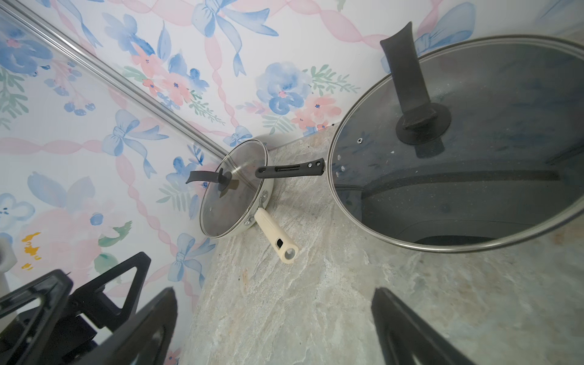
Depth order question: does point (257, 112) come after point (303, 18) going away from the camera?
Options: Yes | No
Yes
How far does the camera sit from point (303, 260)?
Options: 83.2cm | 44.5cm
44.5cm
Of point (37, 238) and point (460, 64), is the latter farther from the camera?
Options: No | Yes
No
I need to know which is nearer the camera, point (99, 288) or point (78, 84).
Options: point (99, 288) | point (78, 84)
point (99, 288)
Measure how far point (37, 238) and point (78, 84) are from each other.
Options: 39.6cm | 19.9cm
39.6cm
